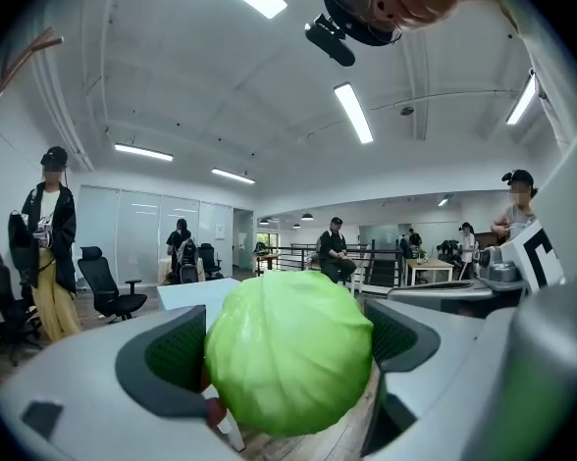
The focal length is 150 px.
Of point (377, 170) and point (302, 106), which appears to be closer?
point (302, 106)

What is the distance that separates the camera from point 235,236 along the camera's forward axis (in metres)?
5.356

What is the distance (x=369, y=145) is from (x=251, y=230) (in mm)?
4118

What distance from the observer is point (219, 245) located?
3928 millimetres

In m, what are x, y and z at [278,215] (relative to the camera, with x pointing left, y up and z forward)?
(0.327, 0.488, 4.695)

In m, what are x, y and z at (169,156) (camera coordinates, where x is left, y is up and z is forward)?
(2.166, 1.386, 2.105)

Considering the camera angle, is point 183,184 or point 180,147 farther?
point 183,184

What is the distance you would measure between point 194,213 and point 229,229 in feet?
3.586

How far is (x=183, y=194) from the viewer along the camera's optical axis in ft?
10.591

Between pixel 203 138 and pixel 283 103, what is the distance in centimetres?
190.4

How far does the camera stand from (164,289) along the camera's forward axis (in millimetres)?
930

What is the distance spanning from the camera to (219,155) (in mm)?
3362

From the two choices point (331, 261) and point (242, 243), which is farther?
point (242, 243)

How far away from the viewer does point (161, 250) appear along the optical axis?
9.080ft

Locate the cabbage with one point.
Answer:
(288,350)

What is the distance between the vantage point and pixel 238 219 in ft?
17.298

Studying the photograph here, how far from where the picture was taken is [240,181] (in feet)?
14.892

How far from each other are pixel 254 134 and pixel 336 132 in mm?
1775
